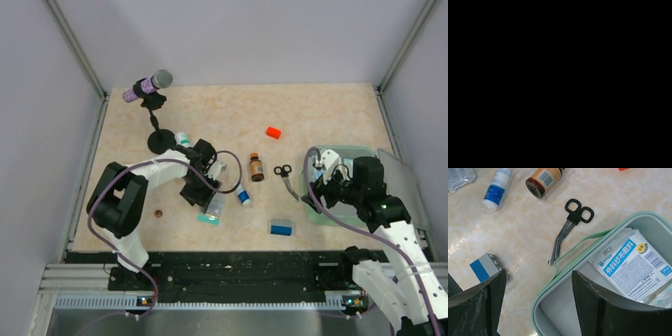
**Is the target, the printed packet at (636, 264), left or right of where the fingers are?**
right

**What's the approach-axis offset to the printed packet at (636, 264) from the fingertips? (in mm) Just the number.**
67

